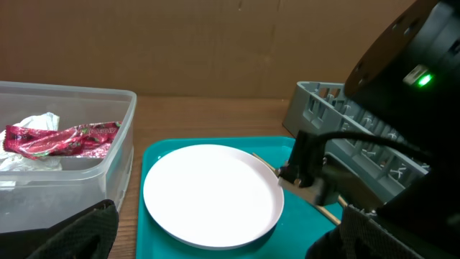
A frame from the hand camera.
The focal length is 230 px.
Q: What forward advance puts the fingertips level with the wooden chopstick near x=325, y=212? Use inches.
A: 6.7
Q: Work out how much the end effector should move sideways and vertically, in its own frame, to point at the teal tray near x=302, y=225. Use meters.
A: right by 0.096, down by 0.174
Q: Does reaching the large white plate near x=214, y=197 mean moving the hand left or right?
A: left
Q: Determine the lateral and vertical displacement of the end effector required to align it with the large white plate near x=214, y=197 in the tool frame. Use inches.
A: left by 0.8, down by 6.0
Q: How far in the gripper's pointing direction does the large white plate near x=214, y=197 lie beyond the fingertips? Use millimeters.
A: 177
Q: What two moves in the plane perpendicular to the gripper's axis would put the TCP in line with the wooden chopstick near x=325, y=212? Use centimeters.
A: right by 13.3, down by 17.3
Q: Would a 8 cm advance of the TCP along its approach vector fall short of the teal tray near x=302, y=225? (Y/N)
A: Y
